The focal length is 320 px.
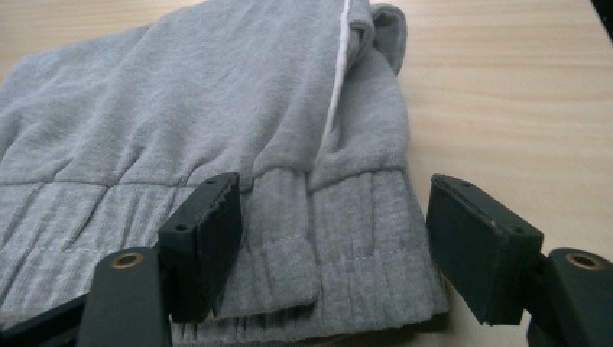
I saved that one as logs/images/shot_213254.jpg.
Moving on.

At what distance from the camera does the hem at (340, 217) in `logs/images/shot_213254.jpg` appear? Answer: 10.1 centimeters.
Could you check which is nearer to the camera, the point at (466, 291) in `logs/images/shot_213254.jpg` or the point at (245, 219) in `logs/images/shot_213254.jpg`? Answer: The point at (466, 291) in `logs/images/shot_213254.jpg`.
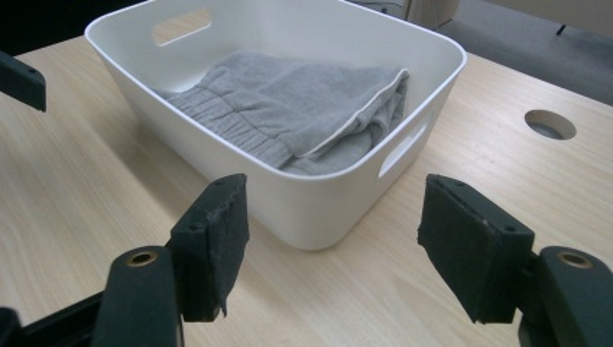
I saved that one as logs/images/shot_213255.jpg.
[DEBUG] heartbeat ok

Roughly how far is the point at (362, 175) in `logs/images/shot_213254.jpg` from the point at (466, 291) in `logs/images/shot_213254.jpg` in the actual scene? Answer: 4.5 centimeters.
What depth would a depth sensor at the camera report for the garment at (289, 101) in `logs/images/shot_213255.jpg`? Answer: 31.8 centimeters.
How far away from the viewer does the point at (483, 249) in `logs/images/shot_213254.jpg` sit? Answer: 7.2 centimeters.
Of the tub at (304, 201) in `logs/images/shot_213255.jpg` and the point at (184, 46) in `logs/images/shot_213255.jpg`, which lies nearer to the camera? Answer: The tub at (304, 201) in `logs/images/shot_213255.jpg`.
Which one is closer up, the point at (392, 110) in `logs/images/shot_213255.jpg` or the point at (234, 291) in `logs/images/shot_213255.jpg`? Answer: The point at (234, 291) in `logs/images/shot_213255.jpg`.
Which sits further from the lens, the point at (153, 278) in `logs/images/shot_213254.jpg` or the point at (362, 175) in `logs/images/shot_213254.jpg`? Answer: The point at (362, 175) in `logs/images/shot_213254.jpg`.
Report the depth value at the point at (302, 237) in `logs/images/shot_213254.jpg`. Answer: 9.7 centimeters.
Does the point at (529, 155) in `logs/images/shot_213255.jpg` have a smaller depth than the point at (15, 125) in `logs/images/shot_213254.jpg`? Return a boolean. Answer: False
